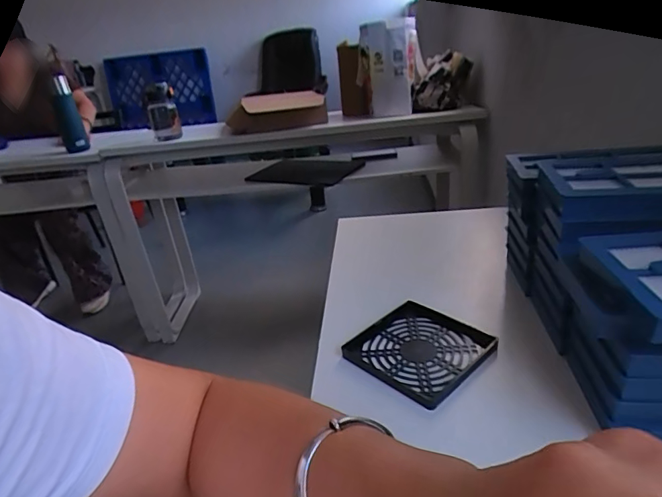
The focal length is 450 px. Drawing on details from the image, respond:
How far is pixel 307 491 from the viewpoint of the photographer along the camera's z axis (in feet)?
0.65

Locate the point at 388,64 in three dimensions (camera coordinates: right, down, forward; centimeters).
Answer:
(14.5, -46.6, 112.7)

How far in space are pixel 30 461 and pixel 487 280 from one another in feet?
1.65

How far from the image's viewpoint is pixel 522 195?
0.41 metres

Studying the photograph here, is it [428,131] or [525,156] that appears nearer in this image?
[525,156]

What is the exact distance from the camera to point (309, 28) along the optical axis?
258.5 cm

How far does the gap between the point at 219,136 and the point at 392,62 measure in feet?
1.76

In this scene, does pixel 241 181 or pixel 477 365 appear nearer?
pixel 477 365

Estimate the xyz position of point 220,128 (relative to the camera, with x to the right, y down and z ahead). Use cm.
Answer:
(-32.7, -35.5, 132.2)

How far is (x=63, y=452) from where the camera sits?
22.8 centimetres

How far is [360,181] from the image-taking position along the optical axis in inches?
54.76

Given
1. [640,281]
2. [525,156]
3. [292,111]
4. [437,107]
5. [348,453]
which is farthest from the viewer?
[292,111]

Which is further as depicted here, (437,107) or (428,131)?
(428,131)

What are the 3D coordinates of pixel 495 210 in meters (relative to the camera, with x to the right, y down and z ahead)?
(0.228, -0.053, 0.619)

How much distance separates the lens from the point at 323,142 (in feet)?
4.41

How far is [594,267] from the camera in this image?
0.930ft

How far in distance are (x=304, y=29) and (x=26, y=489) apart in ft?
9.28

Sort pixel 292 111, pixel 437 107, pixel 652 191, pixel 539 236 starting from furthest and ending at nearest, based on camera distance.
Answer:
1. pixel 292 111
2. pixel 437 107
3. pixel 539 236
4. pixel 652 191

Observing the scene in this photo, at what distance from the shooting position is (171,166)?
4.873ft

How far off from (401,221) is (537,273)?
0.820 feet

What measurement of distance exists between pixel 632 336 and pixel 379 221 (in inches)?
16.32

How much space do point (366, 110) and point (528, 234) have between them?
0.95 metres

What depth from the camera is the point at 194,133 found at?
4.425ft
